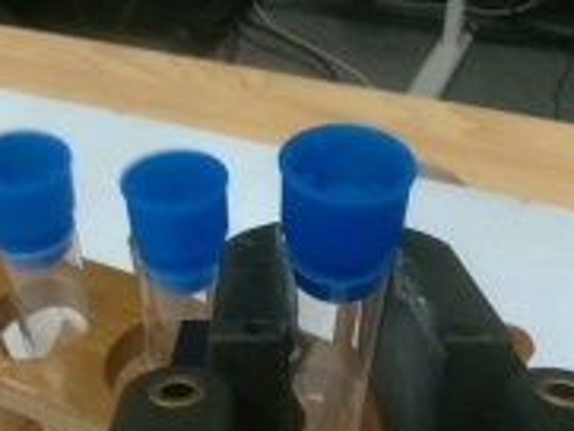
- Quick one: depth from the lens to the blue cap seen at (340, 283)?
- 7.2 cm.
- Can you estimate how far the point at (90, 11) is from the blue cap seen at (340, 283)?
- 157.5 cm.
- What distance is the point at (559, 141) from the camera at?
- 36.0 cm.
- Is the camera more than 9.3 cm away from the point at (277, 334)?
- No.
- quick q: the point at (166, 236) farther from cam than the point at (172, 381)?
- Yes.
